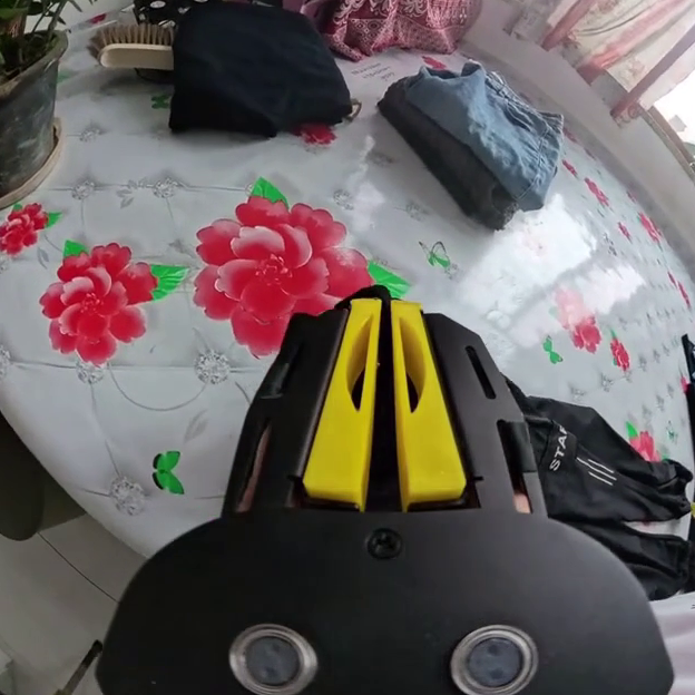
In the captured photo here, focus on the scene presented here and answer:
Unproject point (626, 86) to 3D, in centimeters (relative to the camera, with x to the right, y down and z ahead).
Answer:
(135.1, -124.9, 76.0)

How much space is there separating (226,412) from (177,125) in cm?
40.9

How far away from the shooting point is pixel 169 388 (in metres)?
0.277

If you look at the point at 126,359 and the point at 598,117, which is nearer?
the point at 126,359

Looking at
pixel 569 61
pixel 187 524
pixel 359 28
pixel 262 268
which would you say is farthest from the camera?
pixel 569 61

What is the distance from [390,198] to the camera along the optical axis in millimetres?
450

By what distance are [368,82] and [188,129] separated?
0.469 meters

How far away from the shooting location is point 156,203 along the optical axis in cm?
32.9

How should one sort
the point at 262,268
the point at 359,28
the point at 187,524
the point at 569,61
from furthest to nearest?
the point at 569,61 → the point at 359,28 → the point at 262,268 → the point at 187,524

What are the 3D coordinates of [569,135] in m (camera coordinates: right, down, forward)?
(1.059, -1.003, 1.027)

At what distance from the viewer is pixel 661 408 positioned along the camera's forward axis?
540mm

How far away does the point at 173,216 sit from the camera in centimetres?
33.1

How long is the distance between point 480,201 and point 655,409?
0.681m

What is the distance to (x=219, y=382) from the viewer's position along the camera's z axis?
0.296m

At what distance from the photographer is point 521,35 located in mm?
851

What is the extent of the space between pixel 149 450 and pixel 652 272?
1.507 meters

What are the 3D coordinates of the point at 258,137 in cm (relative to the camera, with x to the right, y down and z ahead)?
(-14.8, -31.6, 40.8)

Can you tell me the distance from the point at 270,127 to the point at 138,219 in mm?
227

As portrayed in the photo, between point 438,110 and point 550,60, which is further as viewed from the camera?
point 550,60

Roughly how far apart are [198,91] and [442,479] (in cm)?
52.1

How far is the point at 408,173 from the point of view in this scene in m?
0.490

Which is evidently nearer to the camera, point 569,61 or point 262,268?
point 262,268

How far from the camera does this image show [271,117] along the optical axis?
1.194 ft
